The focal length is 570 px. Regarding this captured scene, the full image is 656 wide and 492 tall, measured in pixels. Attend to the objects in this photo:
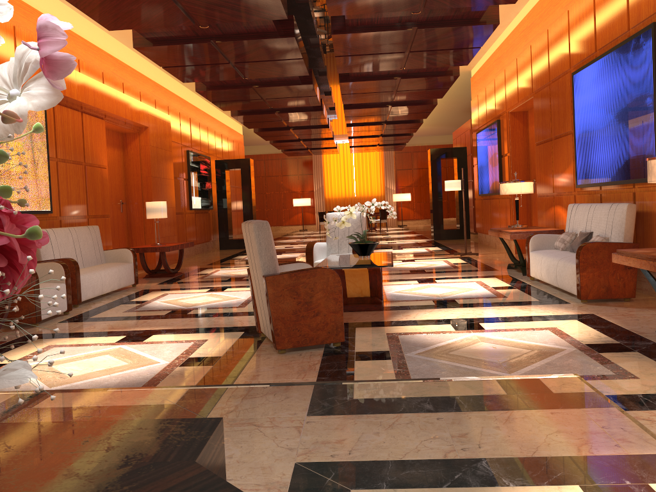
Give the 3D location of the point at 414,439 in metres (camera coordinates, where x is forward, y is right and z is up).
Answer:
(0.70, 0.11, -0.26)

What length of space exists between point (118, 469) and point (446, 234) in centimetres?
1517

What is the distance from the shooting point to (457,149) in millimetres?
15342

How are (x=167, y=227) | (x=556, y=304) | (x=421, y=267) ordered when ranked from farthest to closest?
(x=167, y=227), (x=421, y=267), (x=556, y=304)

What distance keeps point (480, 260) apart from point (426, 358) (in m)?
6.32

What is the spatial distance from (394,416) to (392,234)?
18.8 metres

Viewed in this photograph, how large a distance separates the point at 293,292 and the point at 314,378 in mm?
756

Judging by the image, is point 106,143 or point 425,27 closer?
point 425,27

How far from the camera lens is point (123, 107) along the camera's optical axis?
974cm

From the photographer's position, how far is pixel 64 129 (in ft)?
26.3

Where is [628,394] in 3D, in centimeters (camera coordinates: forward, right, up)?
(292, 155, -88)

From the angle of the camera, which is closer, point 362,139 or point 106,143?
point 106,143

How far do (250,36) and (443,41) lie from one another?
2679 millimetres

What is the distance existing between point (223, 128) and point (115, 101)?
27.5ft

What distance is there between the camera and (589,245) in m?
5.37

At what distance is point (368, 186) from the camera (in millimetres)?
26937

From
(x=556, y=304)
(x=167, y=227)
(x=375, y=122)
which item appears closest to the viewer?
(x=556, y=304)

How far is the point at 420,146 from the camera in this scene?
26856mm

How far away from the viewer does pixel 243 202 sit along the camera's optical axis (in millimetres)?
15706

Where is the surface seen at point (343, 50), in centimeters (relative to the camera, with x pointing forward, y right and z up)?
(816, 23, 249)

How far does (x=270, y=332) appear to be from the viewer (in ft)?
13.9

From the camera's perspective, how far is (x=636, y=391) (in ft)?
9.69

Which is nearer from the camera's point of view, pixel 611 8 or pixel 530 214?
pixel 611 8
